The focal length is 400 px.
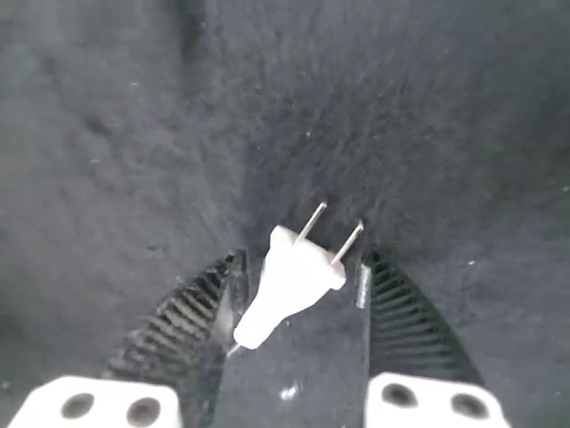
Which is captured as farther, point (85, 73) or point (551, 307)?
point (551, 307)

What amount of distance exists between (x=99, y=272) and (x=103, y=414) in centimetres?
6.9

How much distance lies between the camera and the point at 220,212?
11.8cm

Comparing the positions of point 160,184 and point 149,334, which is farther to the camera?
point 160,184

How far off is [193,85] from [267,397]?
4.70 inches

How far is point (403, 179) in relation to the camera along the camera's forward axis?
0.110 m

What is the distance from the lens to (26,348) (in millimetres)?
151

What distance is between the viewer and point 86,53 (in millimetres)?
99

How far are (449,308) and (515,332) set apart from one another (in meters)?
0.025

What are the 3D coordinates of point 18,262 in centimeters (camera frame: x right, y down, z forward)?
(-8.5, 1.8, 13.1)

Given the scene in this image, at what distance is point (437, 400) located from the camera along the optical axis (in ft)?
0.241

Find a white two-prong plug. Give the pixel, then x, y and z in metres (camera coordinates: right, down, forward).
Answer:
(290, 282), at (0.003, 0.021, 0.115)

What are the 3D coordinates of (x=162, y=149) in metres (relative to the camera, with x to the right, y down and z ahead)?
(-0.032, -0.016, 0.110)

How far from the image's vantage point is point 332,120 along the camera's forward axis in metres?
0.104

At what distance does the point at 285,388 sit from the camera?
15.4 cm

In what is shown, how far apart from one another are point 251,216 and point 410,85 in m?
0.055

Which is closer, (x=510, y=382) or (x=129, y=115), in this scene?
(x=129, y=115)

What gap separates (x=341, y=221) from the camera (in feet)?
0.385
